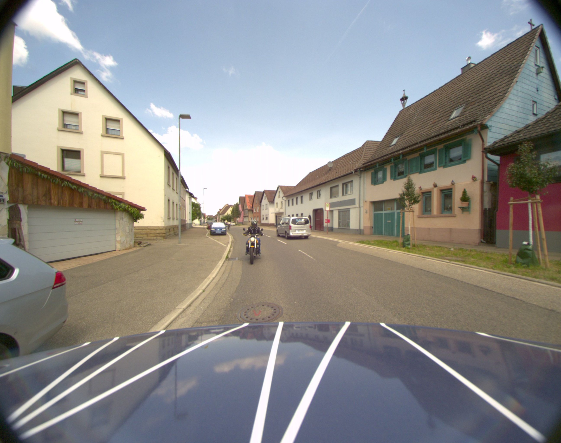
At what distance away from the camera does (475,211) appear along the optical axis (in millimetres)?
9805

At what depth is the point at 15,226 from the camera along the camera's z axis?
5.74 m

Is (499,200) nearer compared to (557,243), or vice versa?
(557,243)

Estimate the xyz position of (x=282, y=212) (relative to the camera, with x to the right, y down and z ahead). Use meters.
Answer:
(0.26, -2.21, 40.18)

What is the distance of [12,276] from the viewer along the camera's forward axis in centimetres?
189

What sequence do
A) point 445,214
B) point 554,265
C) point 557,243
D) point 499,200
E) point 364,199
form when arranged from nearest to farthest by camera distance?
point 554,265
point 557,243
point 499,200
point 445,214
point 364,199

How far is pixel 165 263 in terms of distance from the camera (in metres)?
7.73

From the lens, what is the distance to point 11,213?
5.64m

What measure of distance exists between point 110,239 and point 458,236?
57.6ft

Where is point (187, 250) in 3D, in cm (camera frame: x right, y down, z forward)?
(-521, 148, 1089)

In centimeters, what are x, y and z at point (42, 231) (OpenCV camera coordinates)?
(-803, 26, 662)

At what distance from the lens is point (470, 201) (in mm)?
9947

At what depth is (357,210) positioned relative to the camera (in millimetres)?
18604

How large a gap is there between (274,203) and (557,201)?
4377 centimetres

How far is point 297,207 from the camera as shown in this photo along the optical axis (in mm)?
32912

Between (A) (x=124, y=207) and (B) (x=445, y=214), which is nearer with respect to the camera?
(A) (x=124, y=207)

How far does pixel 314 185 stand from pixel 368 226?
426 inches

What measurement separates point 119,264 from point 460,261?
40.8 feet

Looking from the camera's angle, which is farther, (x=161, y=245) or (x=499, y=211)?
(x=161, y=245)

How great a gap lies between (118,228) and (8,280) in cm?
927

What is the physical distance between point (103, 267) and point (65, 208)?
8.49 ft

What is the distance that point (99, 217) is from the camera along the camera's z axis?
872 centimetres

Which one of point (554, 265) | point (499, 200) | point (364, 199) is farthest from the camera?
point (364, 199)
